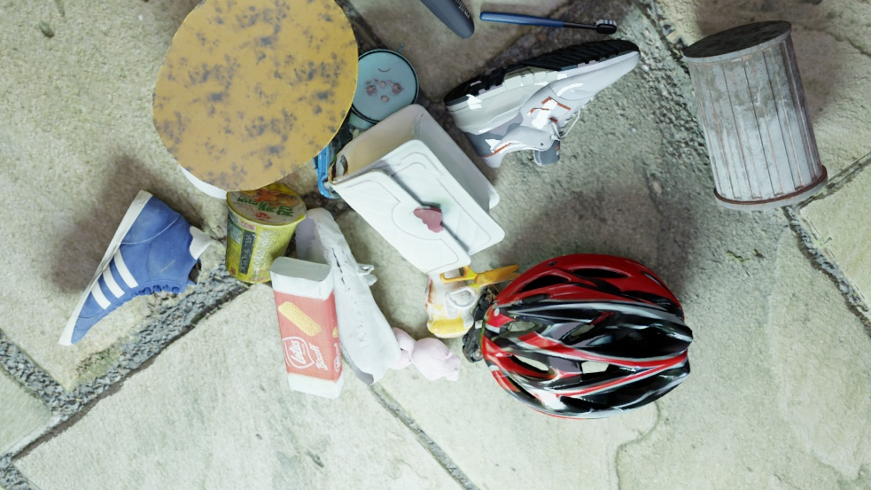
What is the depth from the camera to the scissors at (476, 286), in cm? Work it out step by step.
Edge pixels: (445, 284), (517, 265)
Physical size across the line of sight ≈ 9.9 cm
Size in the image = √((517 - 445)² + (284 - 265)²) = 74 px
Focal length ≈ 810 px
Depth = focal length × physical size / size in the image = 810 × 9.9 / 74 = 108.4 cm
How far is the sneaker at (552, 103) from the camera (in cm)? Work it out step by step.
Edge pixels: (455, 125), (639, 60)
Physical size across the line of sight ≈ 23.9 cm
Size in the image = √((639 - 455)² + (125 - 60)²) = 195 px
Depth = focal length × physical size / size in the image = 810 × 23.9 / 195 = 99.3 cm
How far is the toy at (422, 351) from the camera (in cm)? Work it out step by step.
Edge pixels: (392, 328), (458, 379)
Physical size across the line of sight ≈ 11.5 cm
Size in the image = √((458 - 392)² + (379 - 328)²) = 83 px
Depth = focal length × physical size / size in the image = 810 × 11.5 / 83 = 112.2 cm
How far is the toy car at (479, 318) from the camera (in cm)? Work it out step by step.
Edge pixels: (487, 286), (469, 361)
Physical size across the line of sight ≈ 10.5 cm
Size in the image = √((487 - 469)² + (361 - 286)²) = 77 px
Depth = focal length × physical size / size in the image = 810 × 10.5 / 77 = 110.5 cm
